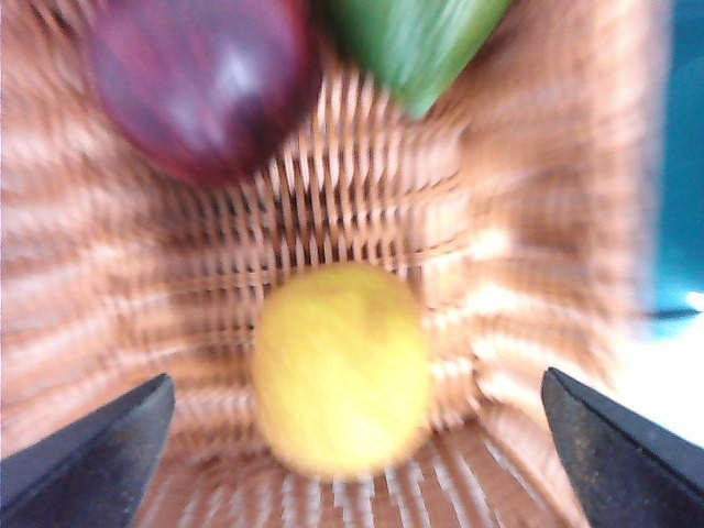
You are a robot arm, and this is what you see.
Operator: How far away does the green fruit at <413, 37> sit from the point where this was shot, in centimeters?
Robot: Roughly 12 centimeters.
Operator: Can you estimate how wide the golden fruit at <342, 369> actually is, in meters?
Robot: Just about 0.06 meters.
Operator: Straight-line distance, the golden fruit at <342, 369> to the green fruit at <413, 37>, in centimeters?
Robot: About 9 centimeters apart.
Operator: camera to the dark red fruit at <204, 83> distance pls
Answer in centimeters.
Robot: Close to 11 centimeters.
